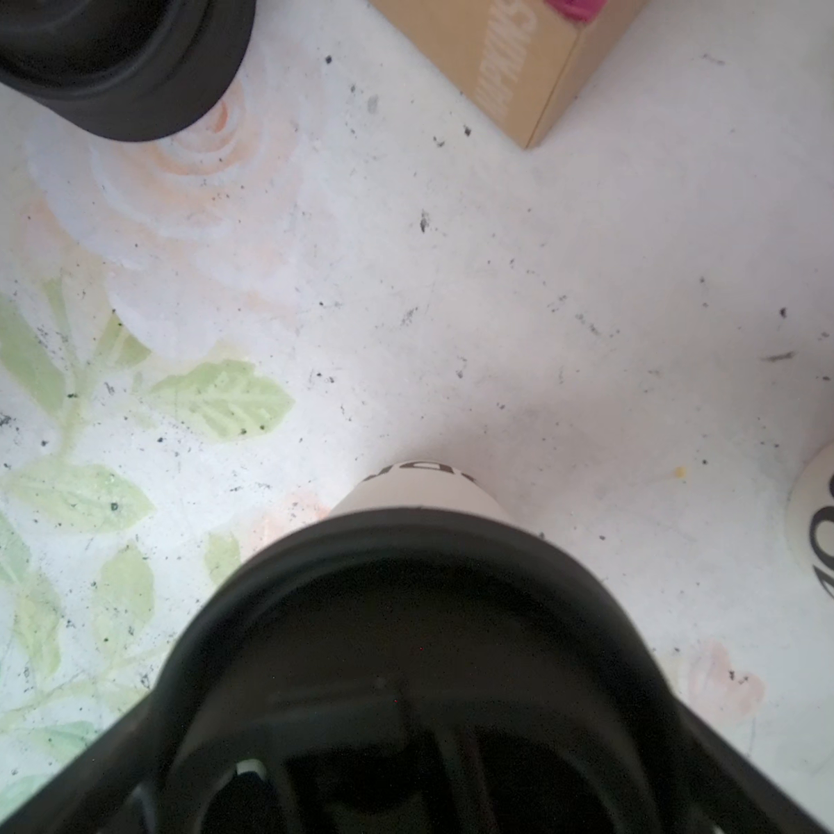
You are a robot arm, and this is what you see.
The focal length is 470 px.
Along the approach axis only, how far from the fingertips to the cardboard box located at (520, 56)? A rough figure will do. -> 83 mm
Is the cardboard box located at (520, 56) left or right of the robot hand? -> Right
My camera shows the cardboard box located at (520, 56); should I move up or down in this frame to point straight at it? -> Up
